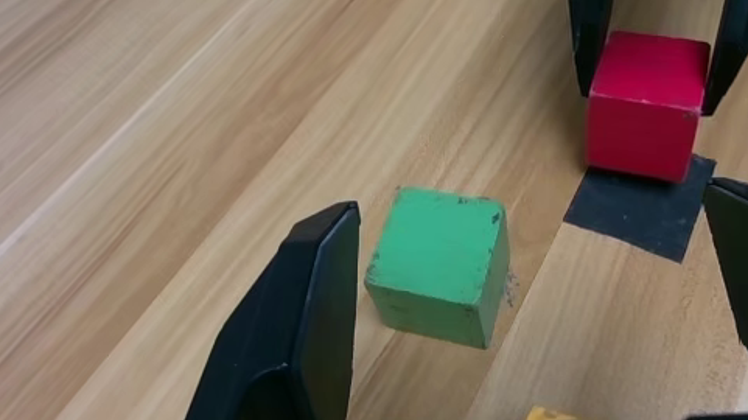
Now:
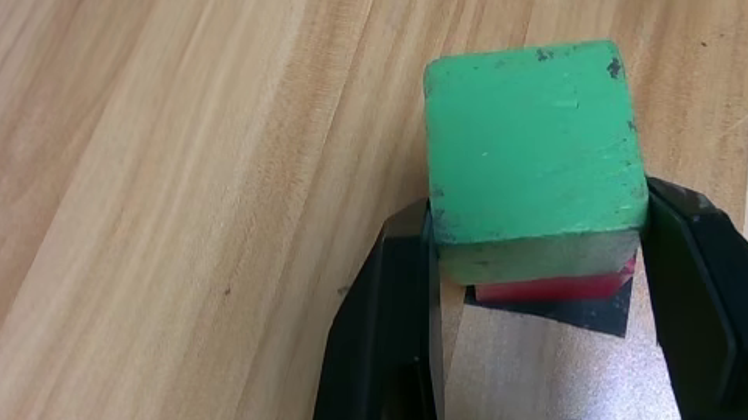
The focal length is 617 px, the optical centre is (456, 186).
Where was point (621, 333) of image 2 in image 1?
[681, 260]
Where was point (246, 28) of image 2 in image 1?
[443, 40]
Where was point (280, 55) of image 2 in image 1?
[463, 57]
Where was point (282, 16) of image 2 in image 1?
[468, 36]
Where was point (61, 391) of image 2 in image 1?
[276, 226]
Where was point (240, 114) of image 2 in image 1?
[428, 87]
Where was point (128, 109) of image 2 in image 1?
[356, 75]
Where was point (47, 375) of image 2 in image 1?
[270, 215]
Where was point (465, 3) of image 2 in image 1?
hidden
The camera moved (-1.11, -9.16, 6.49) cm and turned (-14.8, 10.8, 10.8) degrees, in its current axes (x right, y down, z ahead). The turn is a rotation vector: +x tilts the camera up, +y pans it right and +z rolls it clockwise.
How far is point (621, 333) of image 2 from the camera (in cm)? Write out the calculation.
Same point in image 1: (681, 260)
Lens distortion: small
With the camera's turn undone = (681, 260) rotated by (14.8, -10.8, -10.8) degrees = (553, 69)
Parallax in y = 69 - 333 = -264 px
Pixels from centre = 69 - 186 = -117 px
Depth = (focal length * move down - pixels from centre * move ahead) / parallax = (617 * (-9.16) - (-117) * 6.49) / (-264) = (-5651.72 - (-759.33)) / (-264) = -4892.39 / (-264) = 18.5 cm
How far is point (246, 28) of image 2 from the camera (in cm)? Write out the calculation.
Same point in image 1: (443, 40)
Lens distortion: small
With the camera's turn undone = (443, 40) rotated by (14.8, -10.8, -10.8) degrees = (270, -132)
Parallax in y = -132 - 28 = -160 px
Pixels from centre = -132 - 186 = -318 px
Depth = (focal length * move down - pixels from centre * move ahead) / parallax = (617 * (-9.16) - (-318) * 6.49) / (-160) = (-5651.72 - (-2063.82)) / (-160) = -3587.9 / (-160) = 22.4 cm
